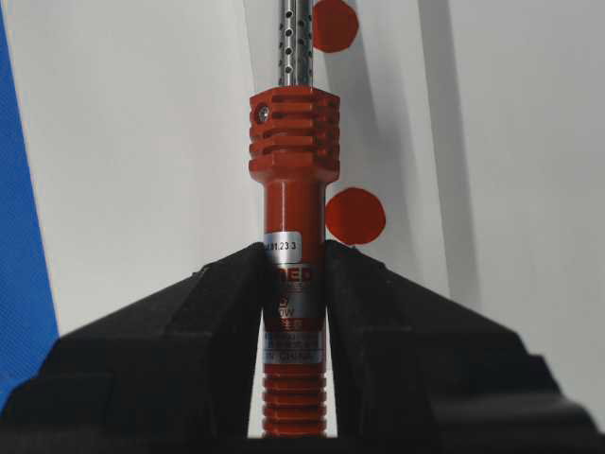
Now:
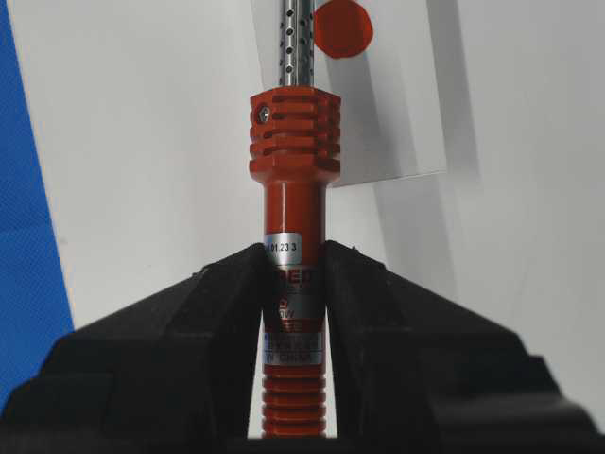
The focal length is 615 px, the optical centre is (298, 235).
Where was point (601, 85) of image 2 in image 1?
out of view
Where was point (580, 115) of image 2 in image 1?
[588, 289]
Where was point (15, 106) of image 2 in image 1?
[34, 258]
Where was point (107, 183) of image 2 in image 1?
hidden
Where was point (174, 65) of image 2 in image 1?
[190, 230]
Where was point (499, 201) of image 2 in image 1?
hidden
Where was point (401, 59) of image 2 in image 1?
[412, 244]
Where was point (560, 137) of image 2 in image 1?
[567, 310]
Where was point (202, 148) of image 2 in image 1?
hidden
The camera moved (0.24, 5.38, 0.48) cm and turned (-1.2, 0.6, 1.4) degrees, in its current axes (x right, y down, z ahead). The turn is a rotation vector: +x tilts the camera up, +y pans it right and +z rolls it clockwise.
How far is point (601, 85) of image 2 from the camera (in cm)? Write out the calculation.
Same point in image 1: out of view, so can't triangulate
Depth by eye ≈ 21.2 cm
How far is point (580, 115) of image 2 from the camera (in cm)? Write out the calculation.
Same point in image 1: (588, 289)
Lens distortion: small
With the camera's turn undone = (588, 289) rotated by (1.2, -0.6, -1.4) degrees = (581, 269)
Shift in y = 269 - 115 = 154 px
Pixels from centre = 269 - 235 = 34 px
Depth = (focal length × move down - pixels from centre × move ahead) / shift = (615 × 5.38 - 34 × 0.48) / 154 = (3308.7 - 16.32) / 154 = 3292.38 / 154 = 21.4 cm
